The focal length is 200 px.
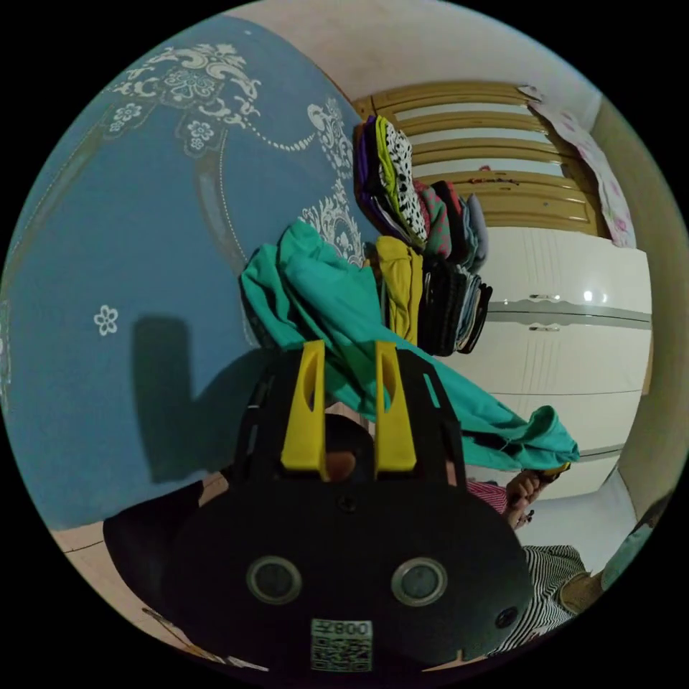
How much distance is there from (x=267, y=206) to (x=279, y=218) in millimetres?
34

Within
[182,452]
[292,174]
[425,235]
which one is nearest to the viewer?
[182,452]

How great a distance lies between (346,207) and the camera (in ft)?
1.62

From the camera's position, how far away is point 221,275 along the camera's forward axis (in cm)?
22.4

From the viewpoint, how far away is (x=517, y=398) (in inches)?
53.45

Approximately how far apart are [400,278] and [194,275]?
550 millimetres

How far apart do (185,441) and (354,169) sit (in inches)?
32.59

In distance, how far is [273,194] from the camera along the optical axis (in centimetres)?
27.9

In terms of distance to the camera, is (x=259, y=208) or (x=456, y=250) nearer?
(x=259, y=208)

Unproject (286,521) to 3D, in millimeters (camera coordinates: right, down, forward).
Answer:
(-17, 47, 42)

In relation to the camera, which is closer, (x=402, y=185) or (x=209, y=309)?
(x=209, y=309)

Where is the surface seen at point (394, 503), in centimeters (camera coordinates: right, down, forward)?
(1.3, 4.3, 4.7)

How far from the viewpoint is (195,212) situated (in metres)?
0.17

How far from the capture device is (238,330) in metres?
0.26

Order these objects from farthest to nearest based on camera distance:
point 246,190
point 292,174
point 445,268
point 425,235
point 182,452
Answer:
1. point 445,268
2. point 425,235
3. point 292,174
4. point 246,190
5. point 182,452

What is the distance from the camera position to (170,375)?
172 mm

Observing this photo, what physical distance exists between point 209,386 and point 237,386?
0.143 ft

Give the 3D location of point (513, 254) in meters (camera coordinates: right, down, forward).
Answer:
(1.279, -0.745, 1.140)

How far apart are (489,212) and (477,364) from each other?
4.280ft

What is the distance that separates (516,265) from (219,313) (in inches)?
72.15

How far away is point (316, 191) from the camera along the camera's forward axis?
377mm

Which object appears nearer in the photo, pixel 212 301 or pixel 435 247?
pixel 212 301

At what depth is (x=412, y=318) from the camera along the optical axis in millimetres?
650
